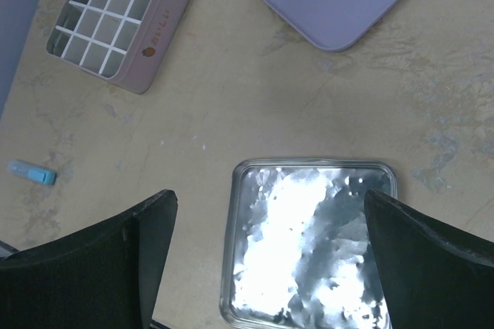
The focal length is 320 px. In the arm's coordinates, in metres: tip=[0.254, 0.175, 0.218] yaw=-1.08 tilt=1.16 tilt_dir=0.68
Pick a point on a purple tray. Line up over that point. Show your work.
Purple tray: at (331, 9)
Where the gripper would land: (349, 217)
Error right in the image ≈ -0.007 m
Error up in the image ≈ 0.245 m
Image right, in the arm's axes = (cos(yaw), sin(yaw)) = (cos(-1.08), sin(-1.08)) = (0.471, -0.882)
Image up, in the arm's axes = (-sin(yaw), cos(yaw)) = (0.882, 0.471)
Move = error right · image right + error up · image up = -0.007 · (0.471, -0.882) + 0.245 · (0.882, 0.471) = (0.213, 0.122) m
Goal = tip + move = (0.254, 0.175) + (0.213, 0.122) = (0.467, 0.297) m
Length of the move = √(0.213² + 0.122²) = 0.245 m
Lined up already (within 0.02 m)? 0.245 ≥ 0.02, so no
